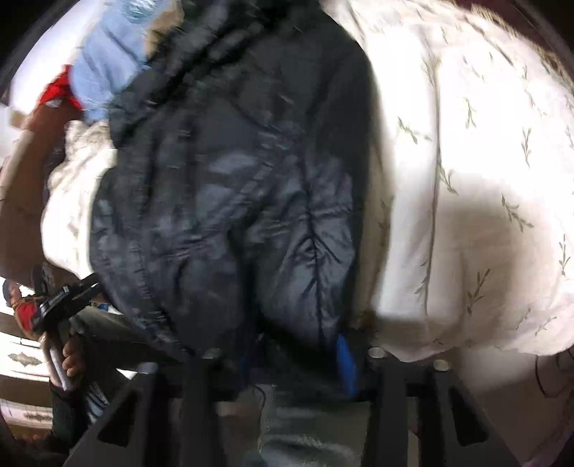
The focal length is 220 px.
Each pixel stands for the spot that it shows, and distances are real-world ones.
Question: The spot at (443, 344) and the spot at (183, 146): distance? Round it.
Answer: 10 inches.

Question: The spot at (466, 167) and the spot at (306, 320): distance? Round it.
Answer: 5 inches.

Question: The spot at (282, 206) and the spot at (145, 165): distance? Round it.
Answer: 7 inches.

